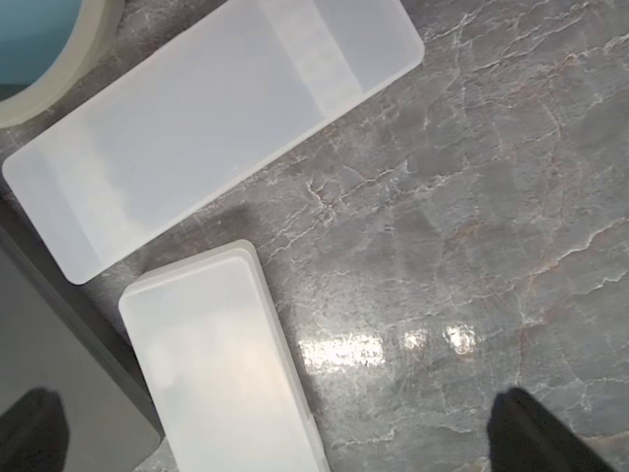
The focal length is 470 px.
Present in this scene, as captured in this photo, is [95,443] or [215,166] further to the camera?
[95,443]

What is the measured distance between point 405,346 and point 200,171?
136mm

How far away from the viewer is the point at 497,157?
0.24 meters

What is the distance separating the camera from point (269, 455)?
24.4cm

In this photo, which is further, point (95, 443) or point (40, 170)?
point (95, 443)

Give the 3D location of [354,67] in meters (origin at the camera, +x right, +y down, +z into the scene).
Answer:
(0.017, -0.069, 0.199)

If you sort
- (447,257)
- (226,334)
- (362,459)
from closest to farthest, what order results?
(226,334) < (447,257) < (362,459)

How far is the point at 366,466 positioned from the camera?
0.913ft

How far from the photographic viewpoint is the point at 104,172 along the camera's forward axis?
0.678 feet

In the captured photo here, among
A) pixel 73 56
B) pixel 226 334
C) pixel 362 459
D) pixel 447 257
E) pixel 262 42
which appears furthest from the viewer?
pixel 362 459

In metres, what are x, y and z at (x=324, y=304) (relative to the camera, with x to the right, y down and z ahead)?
(0.004, 0.031, 0.254)

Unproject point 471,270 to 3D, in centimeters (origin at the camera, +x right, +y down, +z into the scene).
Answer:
(7.8, 1.4, 25.2)

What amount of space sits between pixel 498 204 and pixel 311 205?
9.3 centimetres

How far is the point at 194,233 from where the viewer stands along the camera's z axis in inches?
9.52

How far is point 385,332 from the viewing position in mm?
259

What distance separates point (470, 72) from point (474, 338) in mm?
125

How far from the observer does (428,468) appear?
0.916 ft

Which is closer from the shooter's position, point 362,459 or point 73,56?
point 73,56

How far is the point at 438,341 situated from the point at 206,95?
0.17 meters

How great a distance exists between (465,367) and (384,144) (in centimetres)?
11.6

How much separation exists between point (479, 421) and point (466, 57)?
175mm

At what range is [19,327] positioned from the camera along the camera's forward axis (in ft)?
0.73

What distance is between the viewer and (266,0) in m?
0.19
